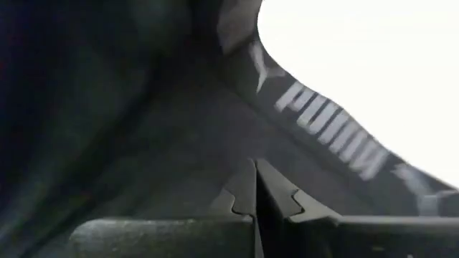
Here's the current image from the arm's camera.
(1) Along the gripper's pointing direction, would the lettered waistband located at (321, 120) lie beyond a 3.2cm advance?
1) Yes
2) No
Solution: 1
